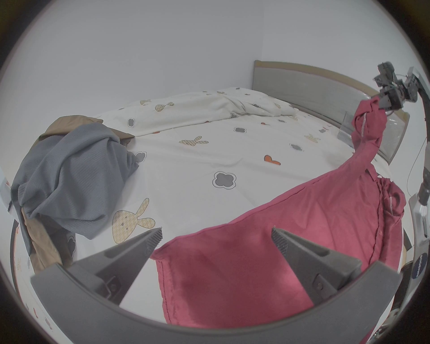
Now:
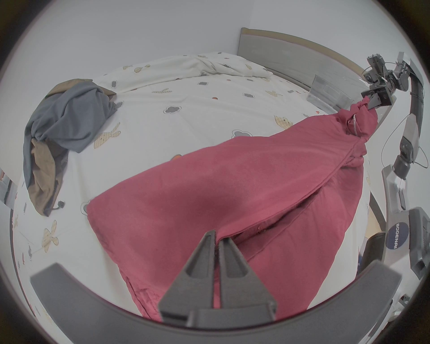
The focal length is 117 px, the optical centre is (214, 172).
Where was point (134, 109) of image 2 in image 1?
[165, 171]
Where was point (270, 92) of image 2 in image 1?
[309, 137]
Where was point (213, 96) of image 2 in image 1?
[265, 155]
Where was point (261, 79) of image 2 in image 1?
[289, 118]
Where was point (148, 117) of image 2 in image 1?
[193, 193]
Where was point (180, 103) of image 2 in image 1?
[232, 169]
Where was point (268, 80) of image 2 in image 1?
[295, 118]
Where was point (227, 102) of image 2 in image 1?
[284, 163]
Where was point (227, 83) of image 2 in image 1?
[265, 129]
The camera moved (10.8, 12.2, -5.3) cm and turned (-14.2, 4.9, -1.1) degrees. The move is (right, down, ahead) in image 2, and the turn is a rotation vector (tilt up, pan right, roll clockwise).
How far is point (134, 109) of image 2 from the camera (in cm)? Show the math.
In image 1: (165, 171)
Lens distortion: too large to triangulate
Estimated depth: about 26.9 cm
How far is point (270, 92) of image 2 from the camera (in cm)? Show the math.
In image 1: (309, 137)
Lens distortion: too large to triangulate
Estimated depth: about 41.3 cm
